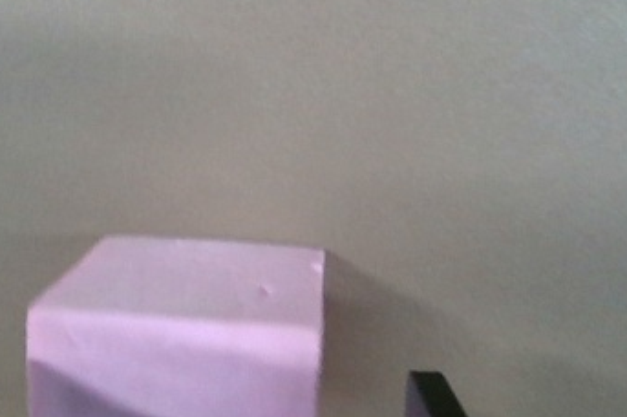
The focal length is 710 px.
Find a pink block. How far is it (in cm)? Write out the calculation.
Pixel: (174, 348)
Edges: (30, 397), (315, 409)
Span in the image = √((315 - 30)² + (409 - 397)²) = 285 px
True span ≈ 5.9 cm
Depth = focal length × true span / span in the image = 710 × 5.9 / 285 = 14.7 cm
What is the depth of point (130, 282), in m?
0.165
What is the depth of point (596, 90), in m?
0.184
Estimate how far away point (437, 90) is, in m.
0.189
